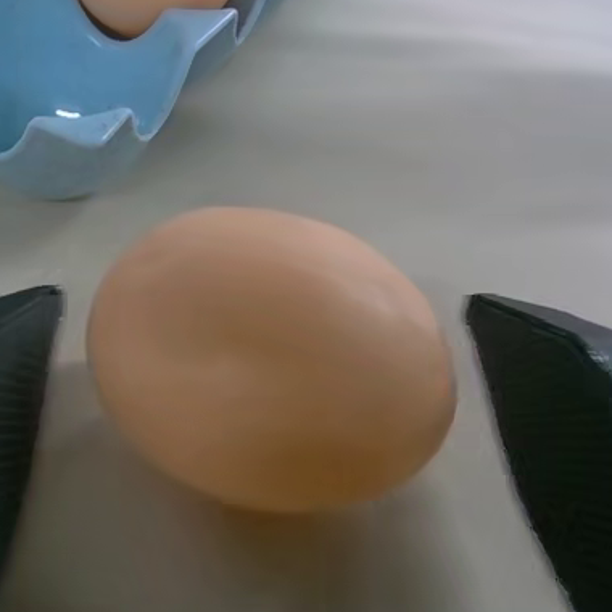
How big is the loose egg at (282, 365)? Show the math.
True size ≈ 5.1 cm
Edges: (105, 277), (440, 444)
Apparent size = sqrt((440 - 105)^2 + (444 - 277)^2) = 374 px
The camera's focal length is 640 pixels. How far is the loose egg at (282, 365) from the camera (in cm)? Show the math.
Distance = focal length * true size / apparent size = 640 * 5.1 / 374 = 8.7 cm
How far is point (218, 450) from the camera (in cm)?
8.0
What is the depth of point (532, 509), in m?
0.080
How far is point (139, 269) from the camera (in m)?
0.086
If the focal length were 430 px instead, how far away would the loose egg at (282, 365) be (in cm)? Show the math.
Distance = focal length * true size / apparent size = 430 * 5.1 / 374 = 5.9 cm
